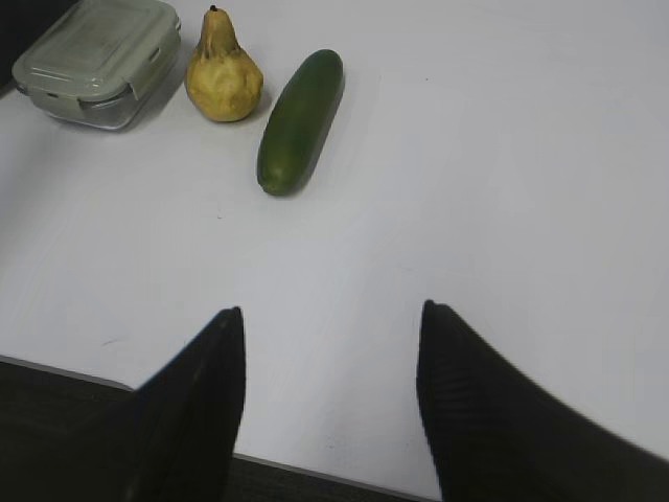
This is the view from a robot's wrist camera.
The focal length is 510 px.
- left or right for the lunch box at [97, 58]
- Left, as far as I can tell.
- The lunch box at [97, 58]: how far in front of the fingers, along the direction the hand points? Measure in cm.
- The lunch box at [97, 58] is 36.3 centimeters ahead.
